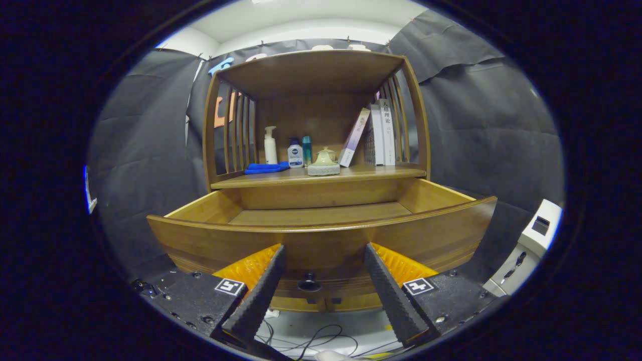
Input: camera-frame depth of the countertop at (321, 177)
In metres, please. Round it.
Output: 0.35
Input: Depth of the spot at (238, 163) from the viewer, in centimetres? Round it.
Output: 52
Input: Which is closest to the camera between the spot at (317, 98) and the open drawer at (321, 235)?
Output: open drawer at (321, 235)
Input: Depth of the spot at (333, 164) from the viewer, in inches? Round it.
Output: 15
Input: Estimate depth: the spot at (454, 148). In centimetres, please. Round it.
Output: 66
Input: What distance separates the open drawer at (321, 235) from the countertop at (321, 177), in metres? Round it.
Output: 0.22
